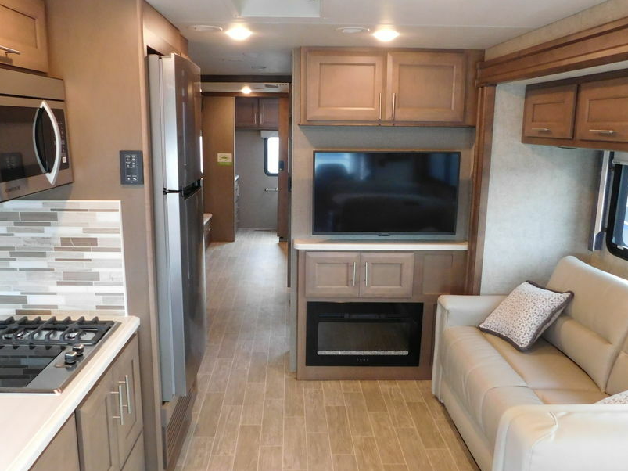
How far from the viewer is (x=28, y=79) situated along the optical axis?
1.79 m

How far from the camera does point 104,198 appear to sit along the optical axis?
2214 millimetres

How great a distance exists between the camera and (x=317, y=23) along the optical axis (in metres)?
2.59

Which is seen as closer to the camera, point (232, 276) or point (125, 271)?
point (125, 271)

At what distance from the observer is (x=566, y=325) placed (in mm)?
2972

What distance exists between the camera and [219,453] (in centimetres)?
286

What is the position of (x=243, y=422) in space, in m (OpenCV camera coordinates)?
(-0.43, 1.13, 3.17)

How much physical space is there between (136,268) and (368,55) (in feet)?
6.50

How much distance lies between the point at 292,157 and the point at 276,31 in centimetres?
100

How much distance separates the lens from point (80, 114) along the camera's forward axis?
7.04 ft

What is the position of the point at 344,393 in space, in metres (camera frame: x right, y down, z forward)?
(0.20, 1.06, 3.54)

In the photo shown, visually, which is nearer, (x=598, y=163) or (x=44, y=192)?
(x=44, y=192)

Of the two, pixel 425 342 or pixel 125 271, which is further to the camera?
pixel 425 342

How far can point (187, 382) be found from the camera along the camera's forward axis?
257 cm

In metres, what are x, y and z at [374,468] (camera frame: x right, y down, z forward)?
(0.31, 1.22, 2.77)

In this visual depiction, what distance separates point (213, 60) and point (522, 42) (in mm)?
2250

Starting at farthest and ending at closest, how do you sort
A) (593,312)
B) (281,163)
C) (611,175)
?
(281,163)
(611,175)
(593,312)

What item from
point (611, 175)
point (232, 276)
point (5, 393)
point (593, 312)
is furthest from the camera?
point (232, 276)

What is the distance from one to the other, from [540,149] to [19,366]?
309cm

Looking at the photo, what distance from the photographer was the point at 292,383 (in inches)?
144

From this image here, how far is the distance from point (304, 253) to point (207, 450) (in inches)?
52.6

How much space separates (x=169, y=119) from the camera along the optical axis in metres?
2.20

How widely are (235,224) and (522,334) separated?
568 centimetres
